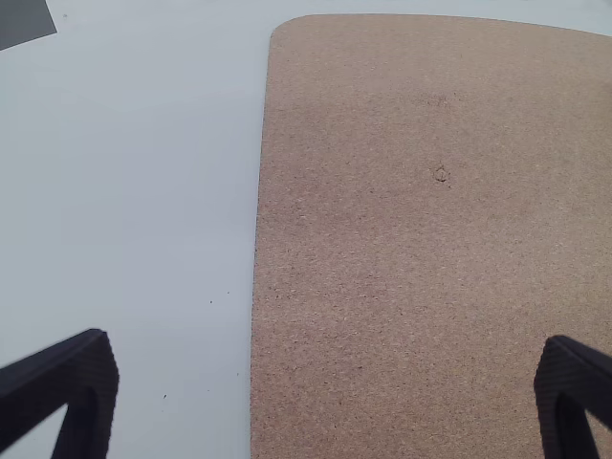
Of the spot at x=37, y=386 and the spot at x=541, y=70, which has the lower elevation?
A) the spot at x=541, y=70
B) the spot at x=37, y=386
A

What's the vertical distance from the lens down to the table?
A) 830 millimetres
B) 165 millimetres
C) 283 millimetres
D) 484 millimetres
C

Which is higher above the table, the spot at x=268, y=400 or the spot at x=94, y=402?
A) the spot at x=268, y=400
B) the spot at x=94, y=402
B

